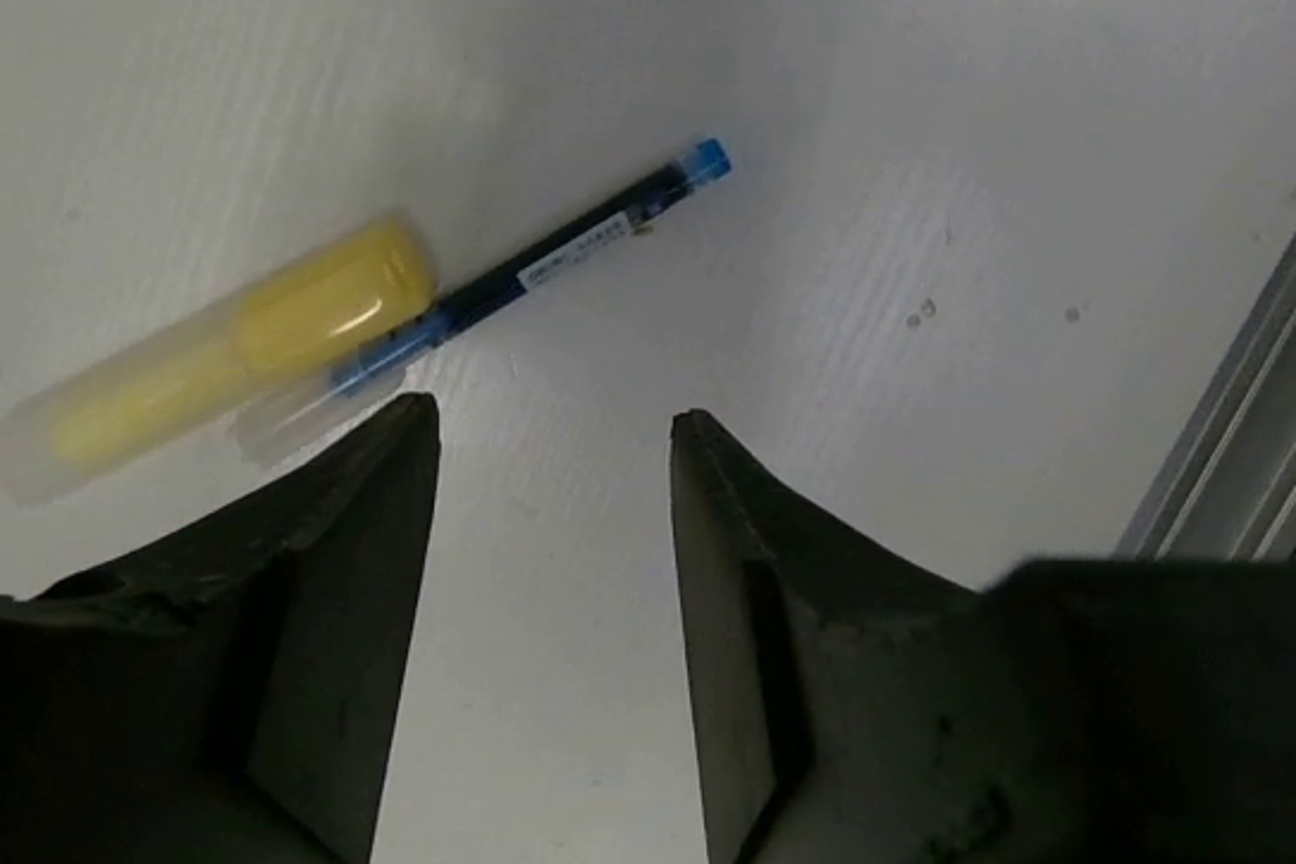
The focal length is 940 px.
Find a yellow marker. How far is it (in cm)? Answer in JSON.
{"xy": [344, 294], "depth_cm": 21.9}
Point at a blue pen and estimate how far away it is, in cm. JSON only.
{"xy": [297, 414], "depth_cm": 23.8}
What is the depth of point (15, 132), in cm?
21.9
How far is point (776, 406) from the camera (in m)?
0.246
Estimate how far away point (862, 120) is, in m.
0.229
